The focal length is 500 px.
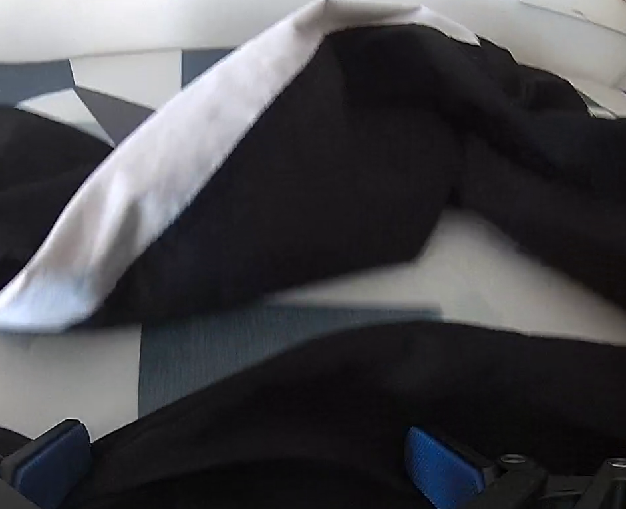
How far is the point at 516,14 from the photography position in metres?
0.430

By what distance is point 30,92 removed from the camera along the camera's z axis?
287 millimetres

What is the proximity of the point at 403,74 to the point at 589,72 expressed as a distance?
0.382 metres

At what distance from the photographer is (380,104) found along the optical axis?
24.7 centimetres

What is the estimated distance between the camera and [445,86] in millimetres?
249

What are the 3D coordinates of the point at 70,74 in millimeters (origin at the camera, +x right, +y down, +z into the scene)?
(-167, -133, 307)

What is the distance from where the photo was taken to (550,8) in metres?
0.428

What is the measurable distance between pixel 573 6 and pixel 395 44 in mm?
339

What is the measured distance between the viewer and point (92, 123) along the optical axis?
25.9 centimetres

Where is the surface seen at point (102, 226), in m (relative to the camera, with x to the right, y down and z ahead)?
(-0.074, -0.011, 0.165)

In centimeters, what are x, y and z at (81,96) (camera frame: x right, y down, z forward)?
(-14.3, -10.5, 28.2)

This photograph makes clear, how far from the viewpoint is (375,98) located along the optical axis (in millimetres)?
247

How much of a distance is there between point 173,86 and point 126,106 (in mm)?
37

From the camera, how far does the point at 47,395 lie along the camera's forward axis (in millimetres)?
150

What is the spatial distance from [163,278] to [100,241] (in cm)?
2.8

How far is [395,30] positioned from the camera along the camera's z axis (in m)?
0.243

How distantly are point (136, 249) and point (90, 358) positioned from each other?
4.4 cm
